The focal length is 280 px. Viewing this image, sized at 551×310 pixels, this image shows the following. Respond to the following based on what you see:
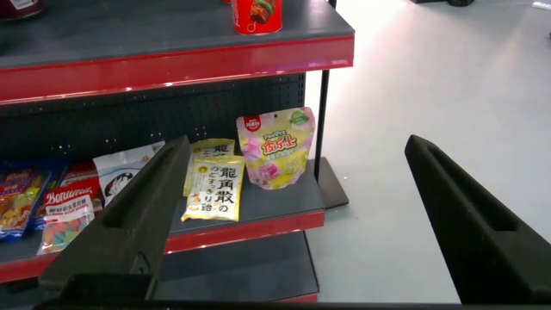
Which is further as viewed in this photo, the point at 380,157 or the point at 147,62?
the point at 380,157

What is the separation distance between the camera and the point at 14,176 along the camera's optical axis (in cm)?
71.9

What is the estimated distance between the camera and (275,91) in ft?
2.533

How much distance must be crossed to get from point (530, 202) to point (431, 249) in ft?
2.036

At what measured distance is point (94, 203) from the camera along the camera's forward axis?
657 mm

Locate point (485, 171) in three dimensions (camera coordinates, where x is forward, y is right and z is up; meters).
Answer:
(1.499, 1.092, -0.082)

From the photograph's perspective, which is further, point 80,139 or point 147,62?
point 80,139

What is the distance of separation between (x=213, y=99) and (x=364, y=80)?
148.9 cm

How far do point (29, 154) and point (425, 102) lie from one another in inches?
78.05

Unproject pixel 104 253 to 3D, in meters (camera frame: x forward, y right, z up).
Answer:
(0.072, -0.044, -0.025)

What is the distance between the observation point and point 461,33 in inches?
95.74

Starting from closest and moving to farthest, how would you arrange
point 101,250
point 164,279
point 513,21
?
point 101,250, point 164,279, point 513,21

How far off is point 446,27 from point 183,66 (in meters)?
2.850

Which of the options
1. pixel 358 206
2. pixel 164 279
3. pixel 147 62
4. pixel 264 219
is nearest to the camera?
pixel 147 62

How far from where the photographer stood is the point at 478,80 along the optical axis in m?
2.000

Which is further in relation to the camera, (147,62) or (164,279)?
(164,279)

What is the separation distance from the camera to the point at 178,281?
3.141 feet

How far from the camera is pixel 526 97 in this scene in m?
1.888

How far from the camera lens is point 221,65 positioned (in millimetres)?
348

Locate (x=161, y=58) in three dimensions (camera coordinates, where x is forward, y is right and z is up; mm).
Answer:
(334, -136, 115)

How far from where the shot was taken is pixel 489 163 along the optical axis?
1543mm

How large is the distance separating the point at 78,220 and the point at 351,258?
93.4 centimetres

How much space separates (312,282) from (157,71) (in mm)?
845
